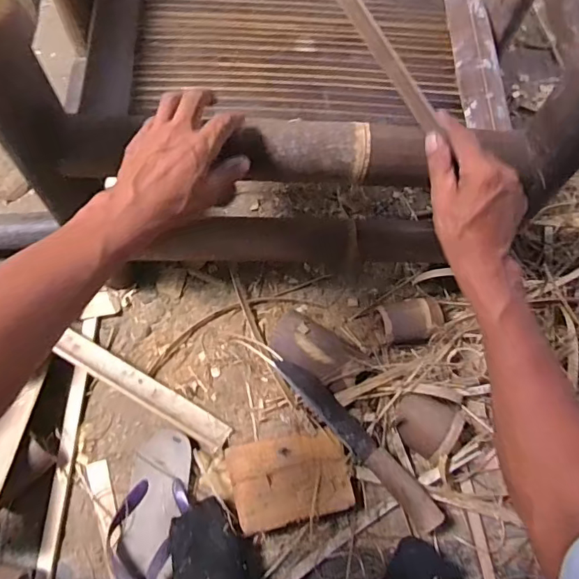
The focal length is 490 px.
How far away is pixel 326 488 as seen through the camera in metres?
0.679

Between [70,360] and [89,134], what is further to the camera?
[70,360]

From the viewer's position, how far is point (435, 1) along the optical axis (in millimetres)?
662

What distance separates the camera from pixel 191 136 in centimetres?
44.1

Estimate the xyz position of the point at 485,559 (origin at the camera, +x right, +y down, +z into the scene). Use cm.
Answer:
(26.9, 37.0, 67.8)

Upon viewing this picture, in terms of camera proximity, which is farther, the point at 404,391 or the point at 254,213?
the point at 254,213

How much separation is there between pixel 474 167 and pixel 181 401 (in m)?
0.523

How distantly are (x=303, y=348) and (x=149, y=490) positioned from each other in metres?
0.291

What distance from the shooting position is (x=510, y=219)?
1.484 feet

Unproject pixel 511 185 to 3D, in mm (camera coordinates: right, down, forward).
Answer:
(198, -93, 441)

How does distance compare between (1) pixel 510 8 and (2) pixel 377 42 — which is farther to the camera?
(1) pixel 510 8

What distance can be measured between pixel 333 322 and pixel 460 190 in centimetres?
41.1

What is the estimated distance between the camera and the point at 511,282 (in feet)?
1.455

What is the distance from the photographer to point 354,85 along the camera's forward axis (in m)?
0.589

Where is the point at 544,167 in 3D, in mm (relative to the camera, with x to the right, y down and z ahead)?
(282, -135, 546)

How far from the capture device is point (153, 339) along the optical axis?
799 millimetres

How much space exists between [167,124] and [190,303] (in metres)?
0.414

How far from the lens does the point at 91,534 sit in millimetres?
663

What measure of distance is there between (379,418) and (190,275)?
384 mm

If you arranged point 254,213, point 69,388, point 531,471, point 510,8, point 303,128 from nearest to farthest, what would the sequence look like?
point 531,471 < point 303,128 < point 510,8 < point 69,388 < point 254,213

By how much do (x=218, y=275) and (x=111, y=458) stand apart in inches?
12.73

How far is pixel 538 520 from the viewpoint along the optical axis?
1.306ft

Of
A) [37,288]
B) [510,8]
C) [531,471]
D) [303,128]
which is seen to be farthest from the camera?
[510,8]
